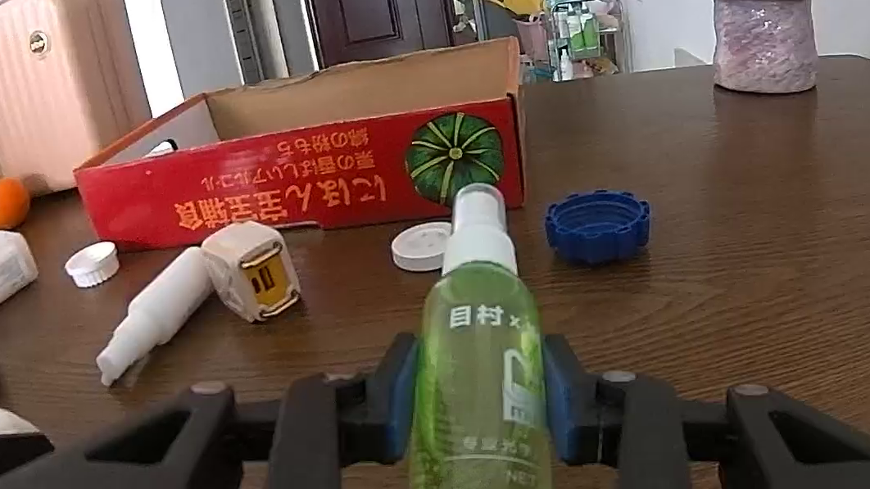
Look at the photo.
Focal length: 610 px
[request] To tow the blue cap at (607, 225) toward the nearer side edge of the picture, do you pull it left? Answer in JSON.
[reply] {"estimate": "no"}
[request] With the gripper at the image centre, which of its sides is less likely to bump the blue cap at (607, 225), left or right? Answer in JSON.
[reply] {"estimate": "left"}
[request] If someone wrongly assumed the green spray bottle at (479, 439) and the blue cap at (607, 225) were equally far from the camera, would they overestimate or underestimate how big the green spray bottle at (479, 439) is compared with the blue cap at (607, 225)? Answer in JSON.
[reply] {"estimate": "overestimate"}
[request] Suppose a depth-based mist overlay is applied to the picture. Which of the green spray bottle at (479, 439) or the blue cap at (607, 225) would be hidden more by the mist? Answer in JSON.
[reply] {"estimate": "the blue cap"}
